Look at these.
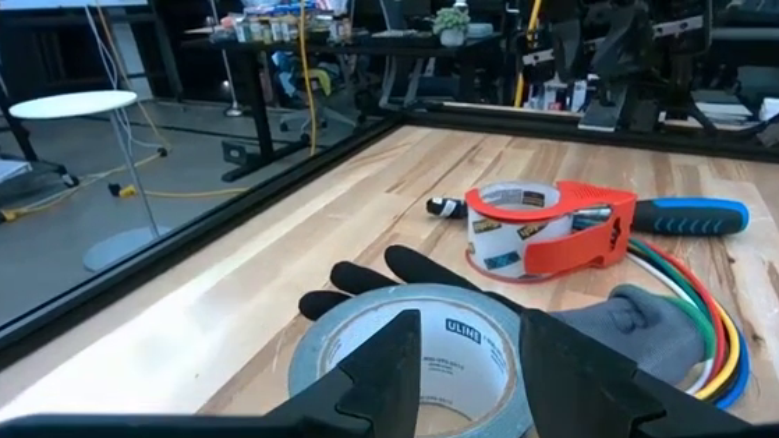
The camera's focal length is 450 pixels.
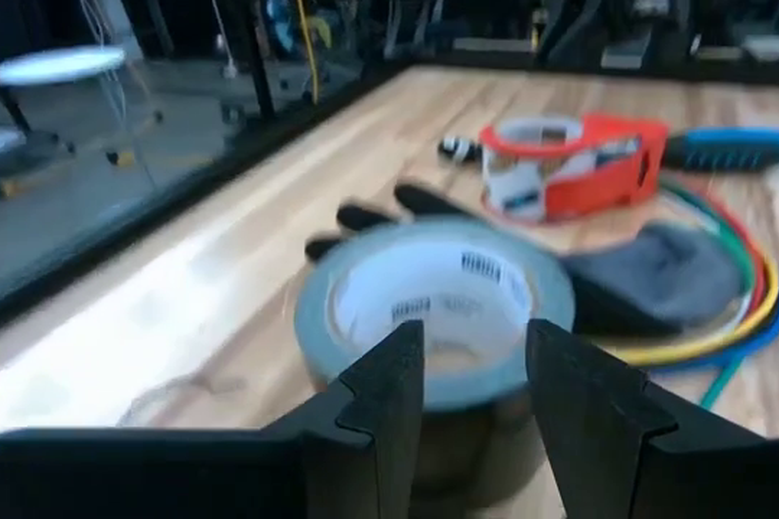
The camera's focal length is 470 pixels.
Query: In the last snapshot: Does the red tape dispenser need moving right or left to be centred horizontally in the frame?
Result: Left
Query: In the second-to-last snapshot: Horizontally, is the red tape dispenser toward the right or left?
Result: Right
